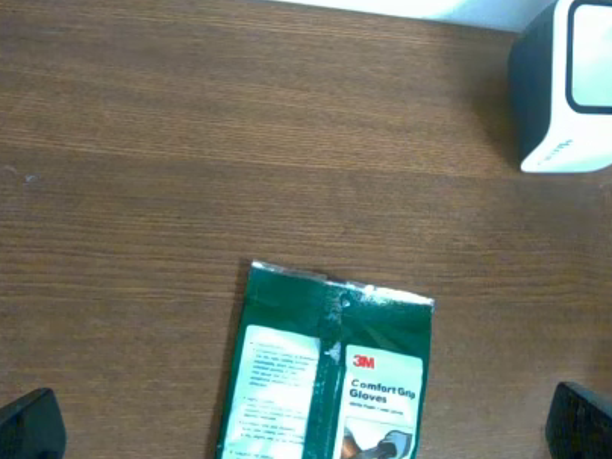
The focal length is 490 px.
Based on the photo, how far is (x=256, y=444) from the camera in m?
0.313

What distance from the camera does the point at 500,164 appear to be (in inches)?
16.45

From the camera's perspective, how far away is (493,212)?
40.3 centimetres

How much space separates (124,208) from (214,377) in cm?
13.4

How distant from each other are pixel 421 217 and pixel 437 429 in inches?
6.24

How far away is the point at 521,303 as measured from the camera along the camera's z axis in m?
0.385

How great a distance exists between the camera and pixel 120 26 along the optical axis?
38.6 centimetres

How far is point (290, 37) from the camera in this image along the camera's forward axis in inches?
16.26

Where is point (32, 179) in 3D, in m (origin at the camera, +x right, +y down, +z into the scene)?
(-0.190, -0.035, 0.342)

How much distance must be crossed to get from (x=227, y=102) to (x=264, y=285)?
0.483ft

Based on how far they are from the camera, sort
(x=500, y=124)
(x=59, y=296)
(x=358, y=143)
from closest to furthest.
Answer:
(x=59, y=296) < (x=358, y=143) < (x=500, y=124)

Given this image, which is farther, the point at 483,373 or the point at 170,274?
the point at 483,373

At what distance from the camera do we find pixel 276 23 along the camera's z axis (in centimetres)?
41.4

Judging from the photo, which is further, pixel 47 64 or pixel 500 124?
pixel 500 124

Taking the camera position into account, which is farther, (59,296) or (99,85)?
(99,85)

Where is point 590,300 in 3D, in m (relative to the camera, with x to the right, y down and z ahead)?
(0.233, 0.058, 0.398)

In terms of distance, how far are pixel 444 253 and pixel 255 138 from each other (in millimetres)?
173

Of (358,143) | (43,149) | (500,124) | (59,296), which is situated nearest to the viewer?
(59,296)

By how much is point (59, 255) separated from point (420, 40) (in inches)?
13.46

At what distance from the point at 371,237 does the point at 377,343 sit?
0.080 meters

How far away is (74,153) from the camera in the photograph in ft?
1.154

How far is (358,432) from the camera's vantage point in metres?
0.325

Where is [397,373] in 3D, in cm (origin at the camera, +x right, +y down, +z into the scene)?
(6.5, 10.2, 34.4)
